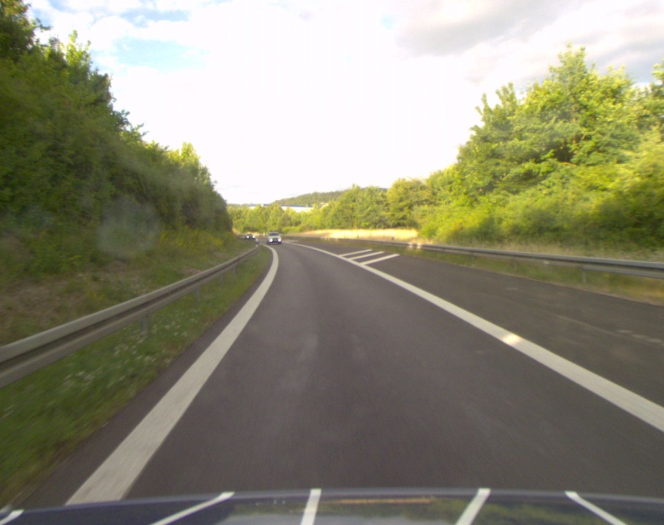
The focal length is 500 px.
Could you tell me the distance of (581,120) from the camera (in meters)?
27.2

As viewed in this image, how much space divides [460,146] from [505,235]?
20283mm

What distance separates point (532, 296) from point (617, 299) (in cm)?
169

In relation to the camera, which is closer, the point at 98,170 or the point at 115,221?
the point at 98,170

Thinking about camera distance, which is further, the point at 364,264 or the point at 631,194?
the point at 364,264

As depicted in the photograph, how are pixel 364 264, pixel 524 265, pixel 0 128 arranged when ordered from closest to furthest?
pixel 0 128
pixel 524 265
pixel 364 264

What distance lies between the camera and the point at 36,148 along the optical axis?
38.0ft

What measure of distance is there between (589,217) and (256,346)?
652 inches

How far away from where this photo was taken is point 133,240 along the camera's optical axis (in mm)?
18432

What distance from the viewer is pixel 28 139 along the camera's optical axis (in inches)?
489

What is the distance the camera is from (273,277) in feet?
62.3

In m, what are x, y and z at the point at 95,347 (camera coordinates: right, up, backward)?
(-2.59, -0.91, -5.39)

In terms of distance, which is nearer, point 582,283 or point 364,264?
point 582,283

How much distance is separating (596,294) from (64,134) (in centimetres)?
1550

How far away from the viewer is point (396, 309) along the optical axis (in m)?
10.5

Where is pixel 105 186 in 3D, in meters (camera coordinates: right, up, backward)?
(-8.19, 2.74, -17.55)

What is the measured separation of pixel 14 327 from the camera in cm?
781

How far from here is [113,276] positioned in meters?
13.5

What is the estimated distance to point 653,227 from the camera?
1644cm

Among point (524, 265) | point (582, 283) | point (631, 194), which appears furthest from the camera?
point (631, 194)

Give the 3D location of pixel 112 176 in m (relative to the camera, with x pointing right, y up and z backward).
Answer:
(-8.68, 3.40, -19.20)

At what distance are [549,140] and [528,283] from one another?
16798 millimetres

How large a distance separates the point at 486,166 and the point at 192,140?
122 ft
